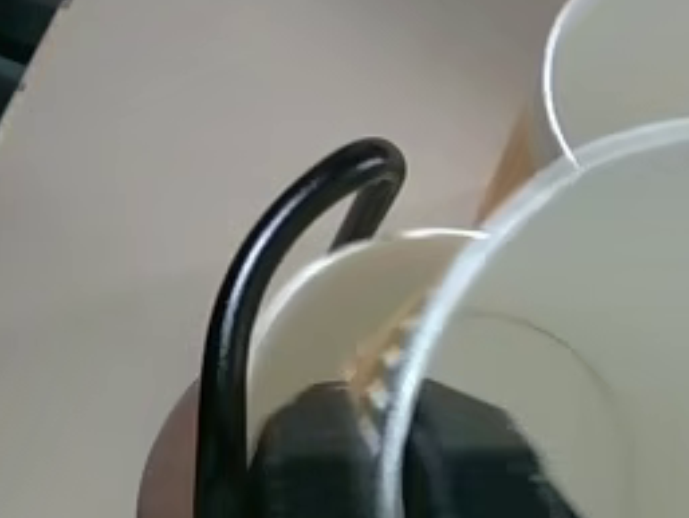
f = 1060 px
Comparing how far the spot at x=140, y=111 and the spot at x=502, y=221 are from the camera, the farther is the spot at x=140, y=111.
Comparing how far the spot at x=585, y=344 and the spot at x=127, y=17 are from the camera, the farther is the spot at x=127, y=17.
Comparing how far the spot at x=1, y=422 and the spot at x=328, y=17 are from the camera, the farther is the spot at x=328, y=17.
The estimated depth of the spot at x=357, y=95 from the camera is 12.0 inches.
